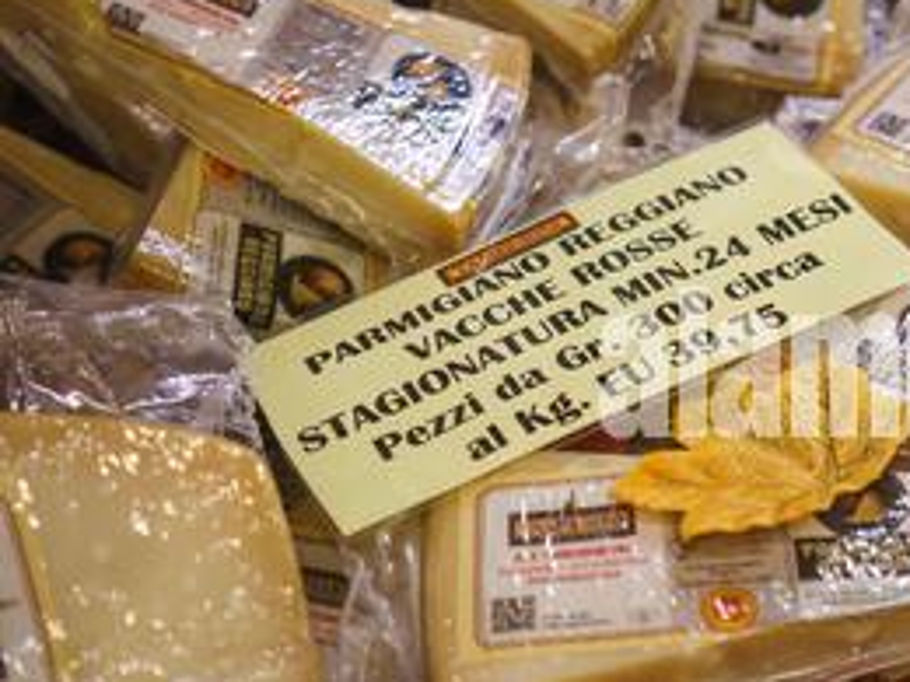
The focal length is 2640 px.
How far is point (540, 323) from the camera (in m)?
0.62
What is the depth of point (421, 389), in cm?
61.1
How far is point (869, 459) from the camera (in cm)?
60.6
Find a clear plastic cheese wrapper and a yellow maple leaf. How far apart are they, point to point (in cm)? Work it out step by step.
Clear plastic cheese wrapper: pixel (799, 578), depth ≈ 59.1 cm
Yellow maple leaf: pixel (771, 449), depth ≈ 60.5 cm
Gap across the image ≈ 3.0 cm
Depth gap = 60.5 - 59.1 = 1.4 cm
Distance = sqrt(gap across the image^2 + depth gap^2) = sqrt(3.0^2 + 1.4^2) = 3.3 cm
